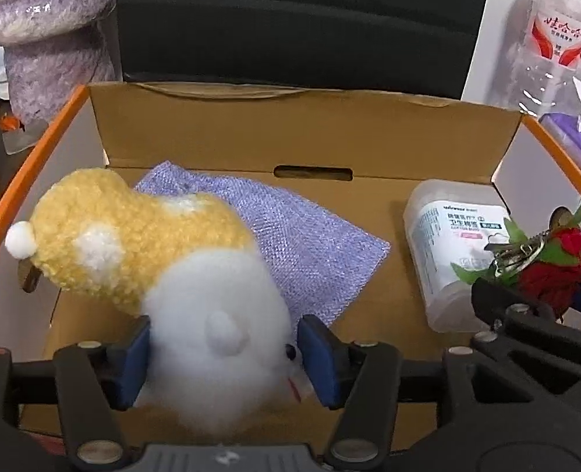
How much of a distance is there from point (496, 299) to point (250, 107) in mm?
197

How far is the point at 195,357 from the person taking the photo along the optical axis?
12.3cm

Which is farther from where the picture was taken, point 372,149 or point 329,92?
point 372,149

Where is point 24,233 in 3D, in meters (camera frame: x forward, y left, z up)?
(0.135, 0.095, 0.000)

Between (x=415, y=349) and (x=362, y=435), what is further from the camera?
(x=415, y=349)

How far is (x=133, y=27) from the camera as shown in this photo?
0.27m

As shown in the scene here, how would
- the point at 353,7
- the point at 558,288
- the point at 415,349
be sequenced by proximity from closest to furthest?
the point at 558,288, the point at 415,349, the point at 353,7

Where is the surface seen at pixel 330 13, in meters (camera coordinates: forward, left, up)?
(0.258, -0.030, 0.145)

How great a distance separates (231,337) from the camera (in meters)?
0.12

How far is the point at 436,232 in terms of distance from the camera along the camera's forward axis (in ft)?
0.77

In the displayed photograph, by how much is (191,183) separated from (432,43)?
185 mm

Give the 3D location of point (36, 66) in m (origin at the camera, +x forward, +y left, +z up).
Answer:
(0.307, 0.214, 0.146)

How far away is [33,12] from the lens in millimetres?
261

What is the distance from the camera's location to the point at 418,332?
231 millimetres

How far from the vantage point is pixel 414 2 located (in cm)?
24.6

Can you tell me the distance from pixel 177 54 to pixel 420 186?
0.627 ft

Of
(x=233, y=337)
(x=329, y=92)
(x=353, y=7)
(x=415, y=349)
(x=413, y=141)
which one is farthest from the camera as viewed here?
(x=413, y=141)

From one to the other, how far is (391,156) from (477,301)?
16.3 centimetres

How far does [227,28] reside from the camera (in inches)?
10.66

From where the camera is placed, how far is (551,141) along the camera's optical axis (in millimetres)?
267

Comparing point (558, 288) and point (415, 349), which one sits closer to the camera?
point (558, 288)

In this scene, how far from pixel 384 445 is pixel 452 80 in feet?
0.91

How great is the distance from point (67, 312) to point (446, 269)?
20.6 cm
